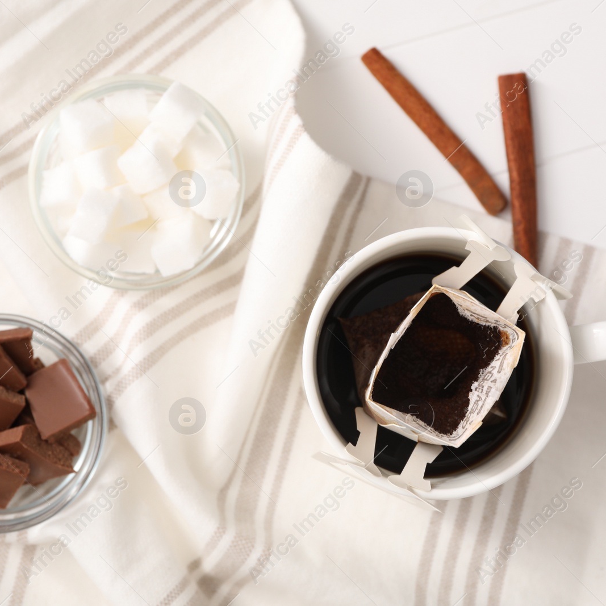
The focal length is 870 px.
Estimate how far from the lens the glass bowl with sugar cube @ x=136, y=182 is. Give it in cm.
29.9
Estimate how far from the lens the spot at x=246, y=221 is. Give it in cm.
32.2
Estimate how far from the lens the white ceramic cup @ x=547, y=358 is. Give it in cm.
25.9
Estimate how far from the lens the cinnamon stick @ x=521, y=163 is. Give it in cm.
31.3
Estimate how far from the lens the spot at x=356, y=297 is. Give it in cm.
27.6
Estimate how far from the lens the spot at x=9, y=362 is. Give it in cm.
29.5
